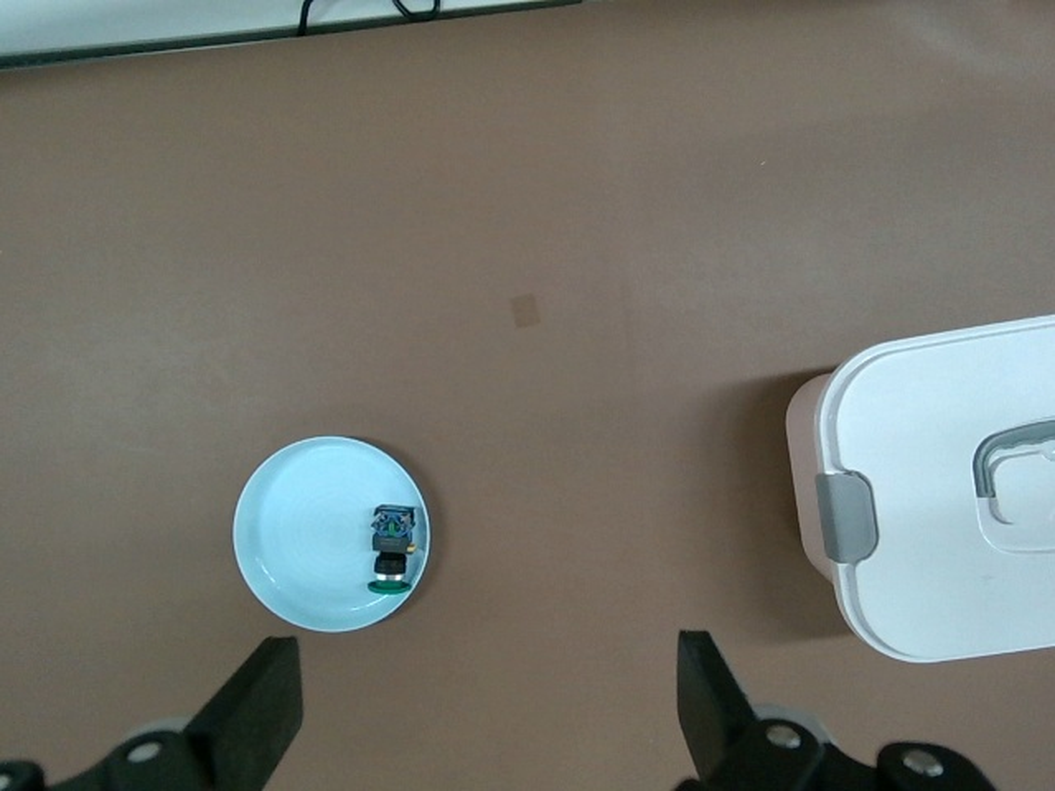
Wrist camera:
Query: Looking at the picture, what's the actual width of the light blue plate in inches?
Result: about 7.2 in
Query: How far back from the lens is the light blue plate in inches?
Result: about 23.9 in
